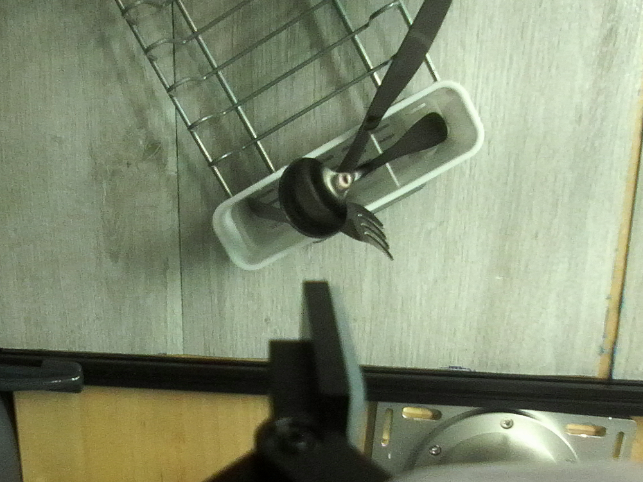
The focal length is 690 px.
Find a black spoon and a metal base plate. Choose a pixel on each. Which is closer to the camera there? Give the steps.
Black spoon: pixel (311, 198), depth ≈ 34.7 cm
Metal base plate: pixel (402, 436), depth ≈ 53.3 cm
Compare the depths: 34.7 < 53.3
Answer: black spoon
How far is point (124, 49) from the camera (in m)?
0.478
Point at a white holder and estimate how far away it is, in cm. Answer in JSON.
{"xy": [243, 241], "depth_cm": 42.6}
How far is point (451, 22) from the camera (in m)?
0.448
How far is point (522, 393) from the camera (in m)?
0.509
